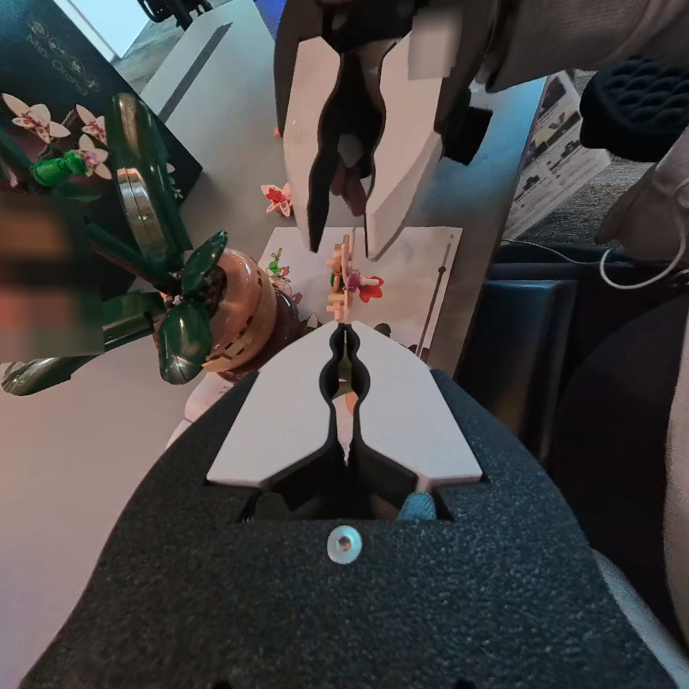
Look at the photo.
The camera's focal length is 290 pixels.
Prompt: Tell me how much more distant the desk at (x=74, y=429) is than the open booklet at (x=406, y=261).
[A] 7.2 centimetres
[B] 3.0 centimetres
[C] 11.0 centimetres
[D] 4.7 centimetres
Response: A

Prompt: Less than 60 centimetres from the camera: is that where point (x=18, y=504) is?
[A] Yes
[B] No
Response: A

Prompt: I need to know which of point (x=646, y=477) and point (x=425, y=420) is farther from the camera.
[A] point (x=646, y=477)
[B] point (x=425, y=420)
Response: A

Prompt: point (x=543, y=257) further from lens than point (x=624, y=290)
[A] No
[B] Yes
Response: B

